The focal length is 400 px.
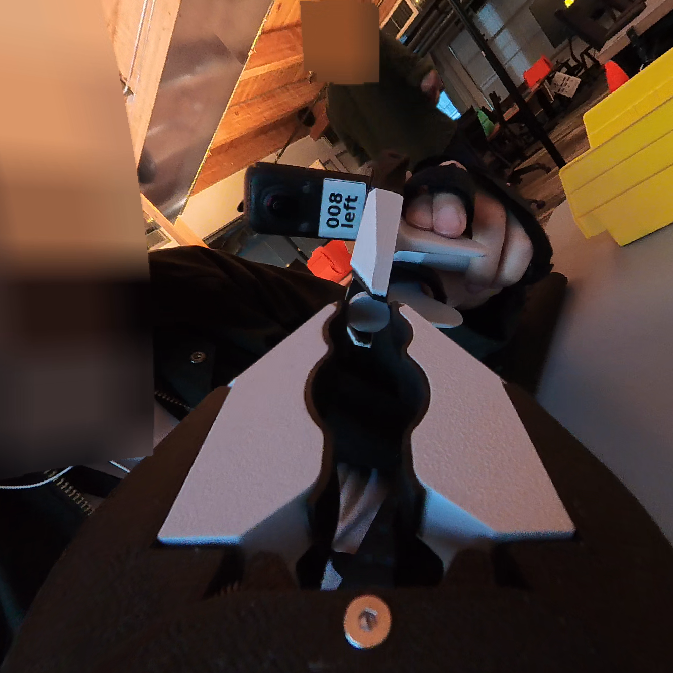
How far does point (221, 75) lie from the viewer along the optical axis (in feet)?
12.33

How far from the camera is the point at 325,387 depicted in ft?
0.34

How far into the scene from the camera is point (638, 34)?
1139 millimetres

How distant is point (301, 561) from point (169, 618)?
0.27 metres

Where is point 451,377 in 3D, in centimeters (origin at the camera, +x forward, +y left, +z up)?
(9.5, -2.8, -1.0)

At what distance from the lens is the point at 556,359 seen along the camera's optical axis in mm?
313

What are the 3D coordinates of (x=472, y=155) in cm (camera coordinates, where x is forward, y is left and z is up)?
(207.7, -72.6, 95.7)

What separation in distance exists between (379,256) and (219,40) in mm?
4263

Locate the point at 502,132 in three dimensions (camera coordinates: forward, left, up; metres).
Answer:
(3.729, -1.593, 1.946)

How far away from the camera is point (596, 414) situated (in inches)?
9.41

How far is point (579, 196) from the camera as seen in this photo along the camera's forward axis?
357 millimetres

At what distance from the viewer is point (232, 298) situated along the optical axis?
0.40 meters

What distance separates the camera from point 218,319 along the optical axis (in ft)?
1.26

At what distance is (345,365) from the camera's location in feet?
1.45

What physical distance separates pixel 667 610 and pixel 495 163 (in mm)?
3973

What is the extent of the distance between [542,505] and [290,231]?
247mm
